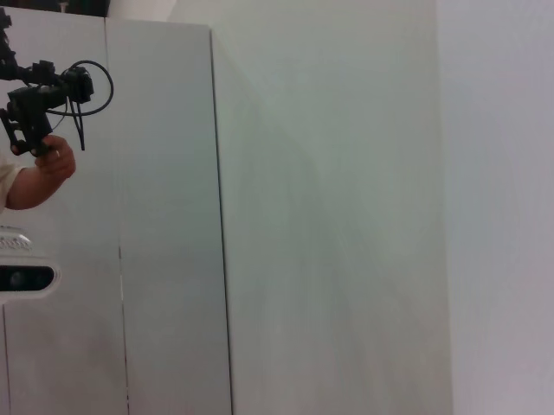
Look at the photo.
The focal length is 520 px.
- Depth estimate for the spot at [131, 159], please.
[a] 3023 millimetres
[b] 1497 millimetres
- b
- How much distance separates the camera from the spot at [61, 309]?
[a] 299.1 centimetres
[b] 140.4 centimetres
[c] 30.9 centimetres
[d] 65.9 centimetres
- b
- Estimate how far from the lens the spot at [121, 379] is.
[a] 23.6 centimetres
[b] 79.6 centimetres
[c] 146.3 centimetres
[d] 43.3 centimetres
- c
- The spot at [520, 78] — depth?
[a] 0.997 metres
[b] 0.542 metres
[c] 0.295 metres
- b
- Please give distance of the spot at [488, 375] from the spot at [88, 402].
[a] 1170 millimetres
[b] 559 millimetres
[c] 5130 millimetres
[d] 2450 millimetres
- a
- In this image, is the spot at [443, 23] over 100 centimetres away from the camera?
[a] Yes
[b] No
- b
